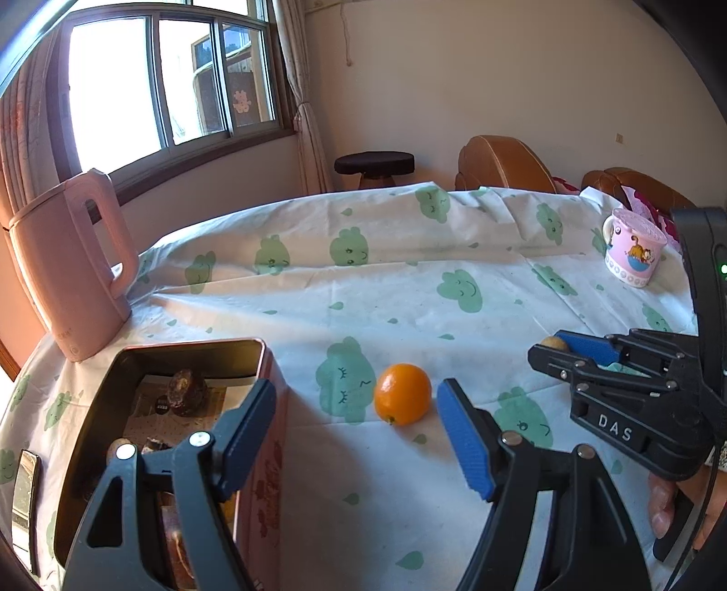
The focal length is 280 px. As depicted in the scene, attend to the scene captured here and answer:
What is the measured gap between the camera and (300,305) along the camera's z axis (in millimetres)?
265

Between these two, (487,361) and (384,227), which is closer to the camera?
(487,361)

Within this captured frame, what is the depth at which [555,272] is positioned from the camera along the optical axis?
0.275m

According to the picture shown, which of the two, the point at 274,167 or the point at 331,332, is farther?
the point at 274,167

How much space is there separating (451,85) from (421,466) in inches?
98.22

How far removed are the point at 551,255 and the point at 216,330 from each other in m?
0.413

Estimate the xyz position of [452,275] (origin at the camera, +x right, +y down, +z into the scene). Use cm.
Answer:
(10.4, -3.8, 28.2)

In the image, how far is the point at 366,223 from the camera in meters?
0.316

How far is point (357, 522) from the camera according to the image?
11.8cm

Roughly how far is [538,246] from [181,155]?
1.500m

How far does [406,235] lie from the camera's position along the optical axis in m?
0.310

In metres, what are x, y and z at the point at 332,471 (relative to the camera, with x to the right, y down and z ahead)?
(-0.014, 0.094, 0.144)

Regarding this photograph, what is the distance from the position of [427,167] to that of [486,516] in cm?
246.3

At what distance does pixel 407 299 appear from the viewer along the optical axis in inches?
10.21

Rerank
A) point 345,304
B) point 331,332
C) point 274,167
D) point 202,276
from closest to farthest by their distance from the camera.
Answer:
point 331,332, point 345,304, point 202,276, point 274,167

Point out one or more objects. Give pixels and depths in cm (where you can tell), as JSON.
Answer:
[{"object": "pink kettle", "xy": [73, 263]}, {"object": "orange", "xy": [402, 393], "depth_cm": 15.4}, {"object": "stool", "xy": [374, 165], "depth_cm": 173.1}, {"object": "open pink tin", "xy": [261, 363], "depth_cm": 15.4}]

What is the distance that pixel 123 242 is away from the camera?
0.237 meters

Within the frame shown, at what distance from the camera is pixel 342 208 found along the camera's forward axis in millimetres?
323
